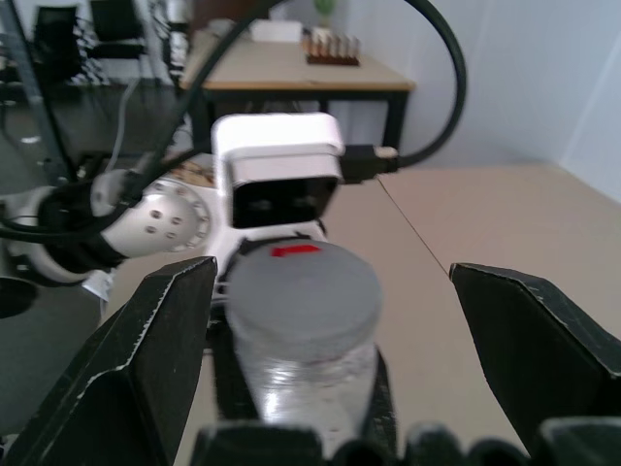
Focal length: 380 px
**Question:** Can you tell me which is farther away, the point at [242, 216] or the point at [151, 445]?
**Answer:** That would be the point at [242, 216].

**Question:** Camera distance of the point at [498, 279] (cm)?
**Answer:** It's roughly 8.1 centimeters from the lens.

**Question:** Depth estimate for the point at [509, 331], please. Measure in cm.
**Answer:** 7.7 centimeters or so.

**Question:** how far is it the point at [603, 111] to the point at [182, 427]
Measure in cm.
**Answer:** ~82.6 centimeters

**Question:** is the point at [603, 111] closer than 40 centimeters to the camera
(Y/N)
**Answer:** N.

